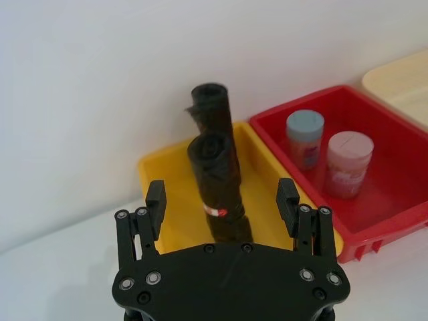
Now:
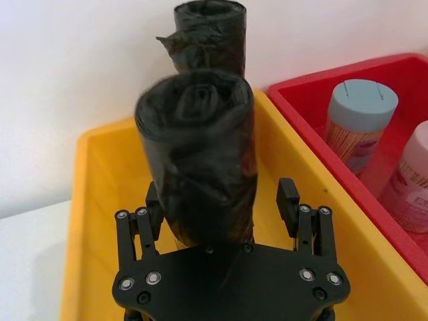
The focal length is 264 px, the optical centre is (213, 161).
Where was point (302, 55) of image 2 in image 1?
[269, 96]
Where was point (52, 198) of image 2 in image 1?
[116, 203]
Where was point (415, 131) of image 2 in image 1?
[329, 141]
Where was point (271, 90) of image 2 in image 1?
[252, 120]
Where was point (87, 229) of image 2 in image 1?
hidden
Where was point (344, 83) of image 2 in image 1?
[293, 114]
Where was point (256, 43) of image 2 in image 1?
[238, 95]
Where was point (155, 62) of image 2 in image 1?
[179, 114]
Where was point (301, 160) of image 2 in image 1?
[269, 163]
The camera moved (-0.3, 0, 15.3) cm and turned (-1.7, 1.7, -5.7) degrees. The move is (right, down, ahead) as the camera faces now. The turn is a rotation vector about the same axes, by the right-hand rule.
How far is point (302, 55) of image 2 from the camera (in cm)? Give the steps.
In image 1: (269, 96)
Lens distortion: small
With the camera's turn undone = (269, 96) rotated by (1.7, -1.7, 5.7) degrees = (268, 94)
Shift in y = 94 − 55 = 39 px
Pixels from centre = 94 − 161 = -67 px
Depth = (focal length × move down − pixels from centre × move ahead) / shift = (264 × 0 − (-67) × 15.3) / 39 = (0 − (-1025.1)) / 39 = 1025.1 / 39 = 26.3 cm
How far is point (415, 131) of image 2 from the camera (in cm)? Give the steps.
In image 1: (329, 141)
Lens distortion: small
With the camera's turn undone = (329, 141) rotated by (1.7, -1.7, 5.7) degrees = (322, 145)
Shift in x = 322 − 415 = -93 px
Pixels from centre = 322 − 213 = 109 px
Depth = (focal length × move right − pixels from centre × move ahead) / shift = (264 × (-0.3) − 109 × 15.3) / (-93) = (-79.2 − 1667.7) / (-93) = -1746.9 / (-93) = 18.8 cm
